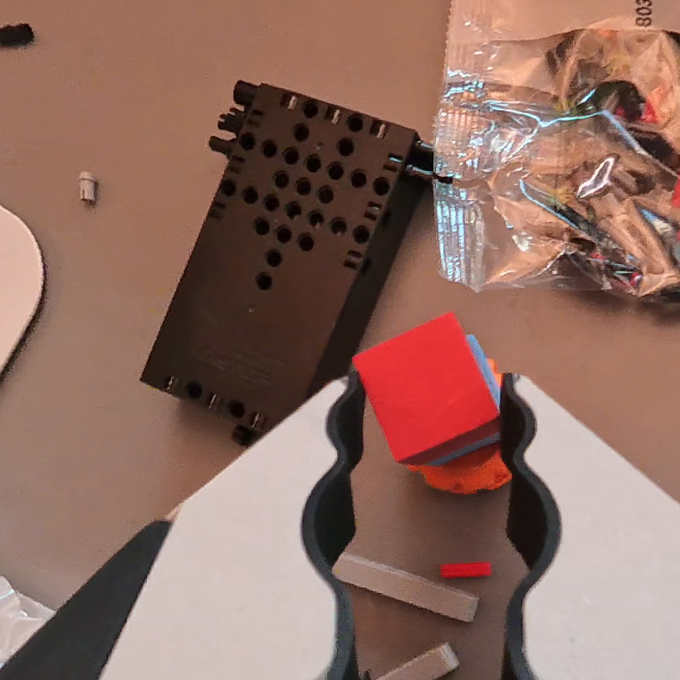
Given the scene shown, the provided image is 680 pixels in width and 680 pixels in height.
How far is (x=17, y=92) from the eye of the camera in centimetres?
30.3

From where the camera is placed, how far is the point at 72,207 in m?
0.28

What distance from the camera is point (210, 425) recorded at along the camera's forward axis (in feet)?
0.80

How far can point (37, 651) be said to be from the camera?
0.07 m

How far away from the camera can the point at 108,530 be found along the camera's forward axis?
9.74 inches

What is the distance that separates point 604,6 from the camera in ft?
0.72

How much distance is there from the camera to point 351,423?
12.6 cm

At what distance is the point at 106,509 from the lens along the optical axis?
25.0 centimetres

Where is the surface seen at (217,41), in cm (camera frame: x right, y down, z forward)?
(-4.1, -10.4, 27.8)

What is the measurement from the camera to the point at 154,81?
283mm
